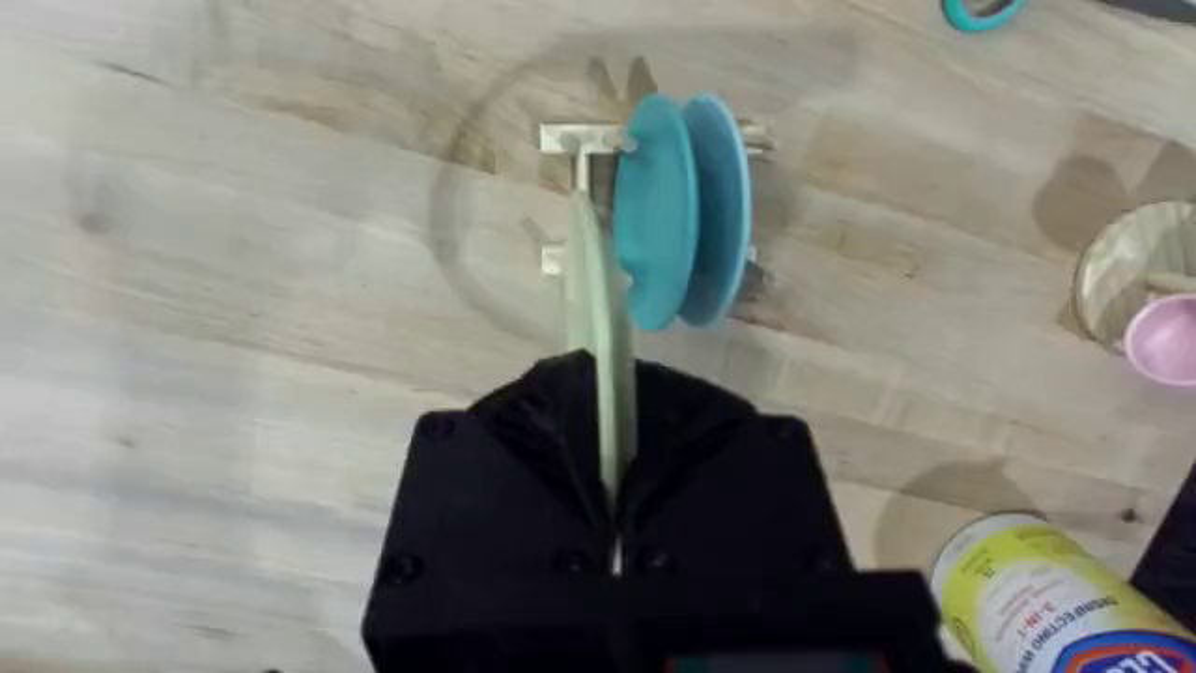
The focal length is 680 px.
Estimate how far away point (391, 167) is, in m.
0.38
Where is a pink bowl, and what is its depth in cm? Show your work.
Position in the image: (1161, 335)
Opposite edges: (1160, 300), (1160, 382)
Size in the image = 382 - 300 = 82 px
True size ≈ 5.1 cm
Depth = focal length × true size / size in the image = 680 × 5.1 / 82 = 42.3 cm
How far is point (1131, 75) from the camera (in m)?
0.42
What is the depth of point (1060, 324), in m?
0.46
